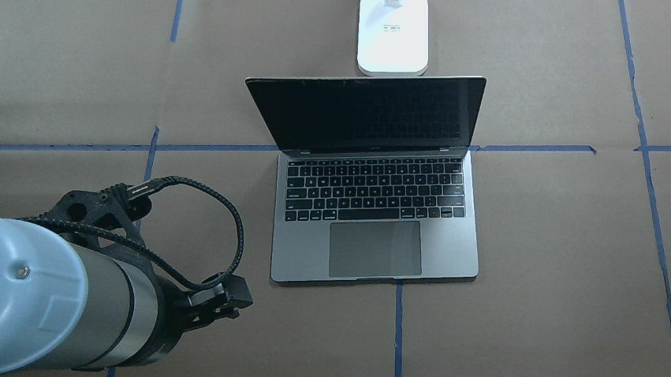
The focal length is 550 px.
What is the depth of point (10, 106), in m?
0.920
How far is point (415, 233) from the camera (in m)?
0.831
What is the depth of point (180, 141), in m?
0.898
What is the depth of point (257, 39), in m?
0.973
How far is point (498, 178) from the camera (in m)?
0.884
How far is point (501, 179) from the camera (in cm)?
88.5
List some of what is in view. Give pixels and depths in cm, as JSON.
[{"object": "white desk lamp", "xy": [393, 22], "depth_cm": 96.0}]
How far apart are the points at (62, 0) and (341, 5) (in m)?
0.500
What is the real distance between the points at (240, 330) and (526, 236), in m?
0.446
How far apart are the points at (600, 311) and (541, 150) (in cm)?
27.1
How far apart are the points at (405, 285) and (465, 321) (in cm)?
10.3
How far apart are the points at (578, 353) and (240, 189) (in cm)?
56.5
